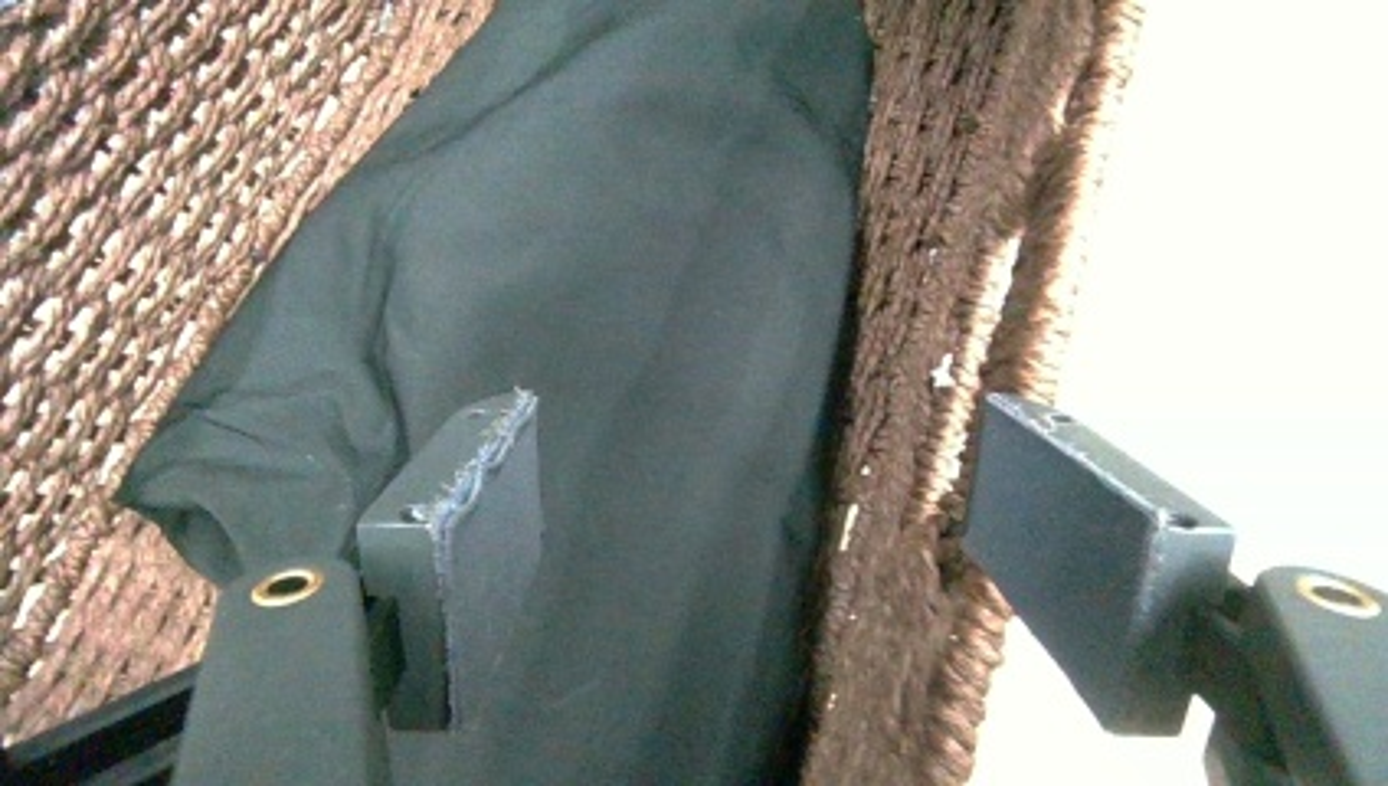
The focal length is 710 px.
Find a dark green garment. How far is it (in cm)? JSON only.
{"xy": [581, 240], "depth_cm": 20.4}
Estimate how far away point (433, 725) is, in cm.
7.2
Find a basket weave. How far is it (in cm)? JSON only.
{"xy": [194, 109], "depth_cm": 23.3}
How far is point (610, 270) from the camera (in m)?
0.204
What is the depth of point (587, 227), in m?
0.205
